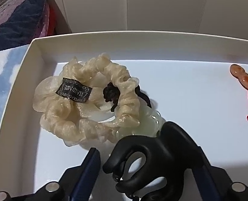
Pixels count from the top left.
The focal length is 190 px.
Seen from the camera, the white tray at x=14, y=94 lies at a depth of 125 mm.
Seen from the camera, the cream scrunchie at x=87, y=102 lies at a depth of 139 mm.
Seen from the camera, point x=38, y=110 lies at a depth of 138 mm.
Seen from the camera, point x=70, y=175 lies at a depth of 85 mm.
